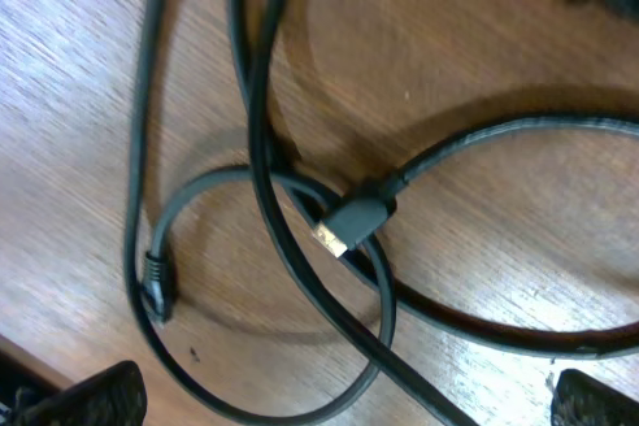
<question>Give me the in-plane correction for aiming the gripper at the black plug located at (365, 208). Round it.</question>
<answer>0 centimetres right, 2 centimetres up</answer>
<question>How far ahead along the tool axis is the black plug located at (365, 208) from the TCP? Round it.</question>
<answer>5 centimetres</answer>
